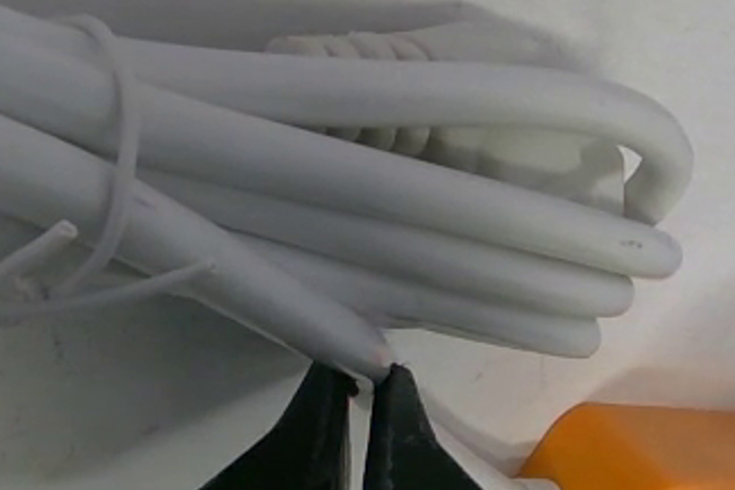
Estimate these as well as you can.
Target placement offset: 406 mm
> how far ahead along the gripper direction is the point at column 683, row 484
About 1.7 centimeters.
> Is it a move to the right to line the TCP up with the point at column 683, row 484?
Yes.
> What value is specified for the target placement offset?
The specified target placement offset is 406 mm.
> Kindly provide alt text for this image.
A dark gripper at a coiled white cable, with an orange object nearby.
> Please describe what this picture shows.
The picture shows a bundled white cable held together with a thin tie on a pale surface, with the dark tips of a gripper at one of its strands and part of an orange object in the lower right corner.
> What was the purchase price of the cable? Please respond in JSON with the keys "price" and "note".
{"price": null, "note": "The purchase price cannot be determined from the photo."}
